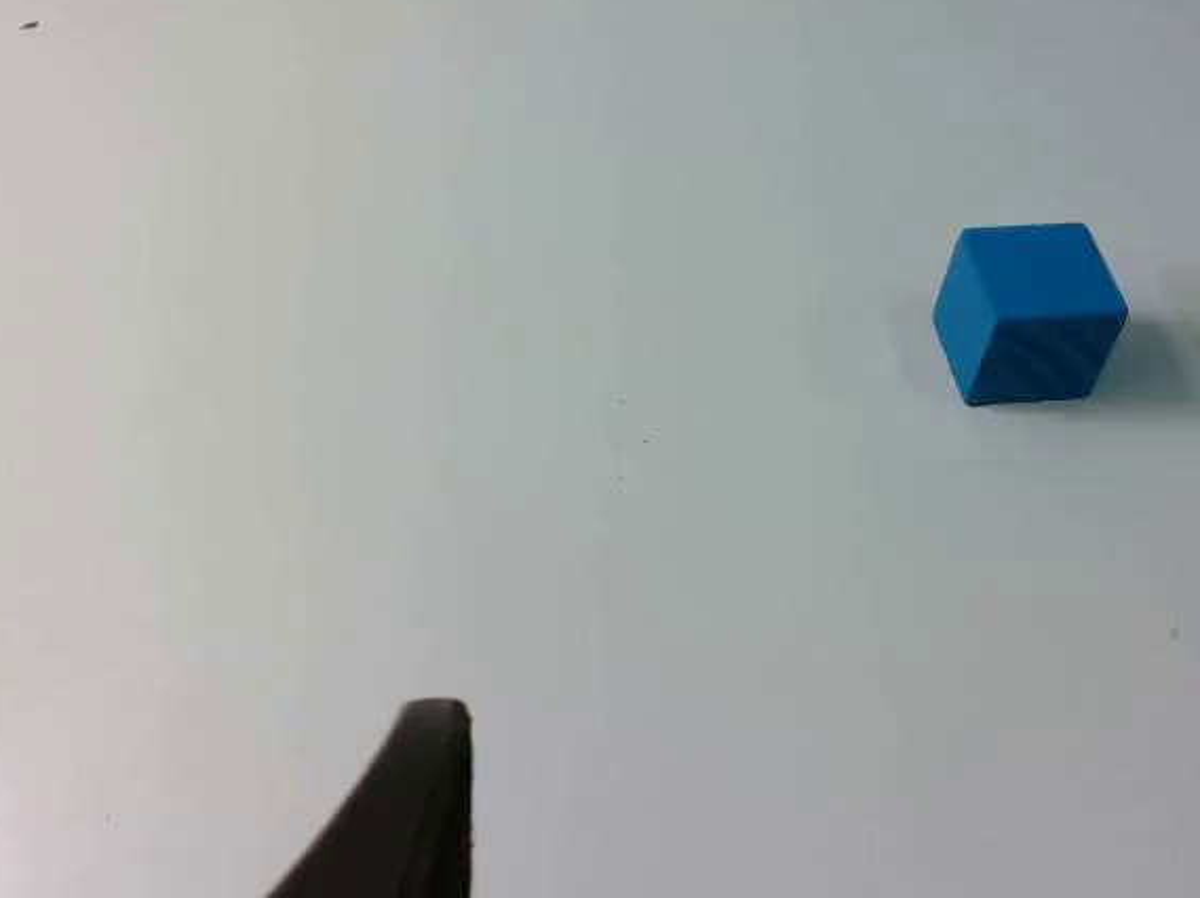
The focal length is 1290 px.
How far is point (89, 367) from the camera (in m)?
0.553
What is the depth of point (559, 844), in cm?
40.9
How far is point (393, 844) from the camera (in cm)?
8.5
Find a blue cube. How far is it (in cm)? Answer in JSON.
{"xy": [1030, 315], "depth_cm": 48.2}
